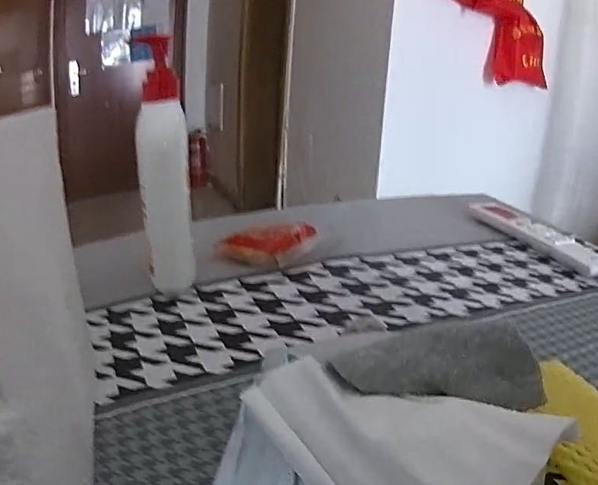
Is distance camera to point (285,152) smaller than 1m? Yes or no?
no
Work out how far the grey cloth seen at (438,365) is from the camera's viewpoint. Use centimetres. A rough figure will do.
The depth is 20cm.
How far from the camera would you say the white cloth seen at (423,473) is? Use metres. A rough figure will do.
Its depth is about 0.14m.
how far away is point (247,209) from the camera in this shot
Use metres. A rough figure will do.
Point (247,209) sits about 3.00m away.
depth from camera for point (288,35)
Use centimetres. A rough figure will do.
Somewhere near 202cm.
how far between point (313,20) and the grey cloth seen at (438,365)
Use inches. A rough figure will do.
Around 74in, point to point.
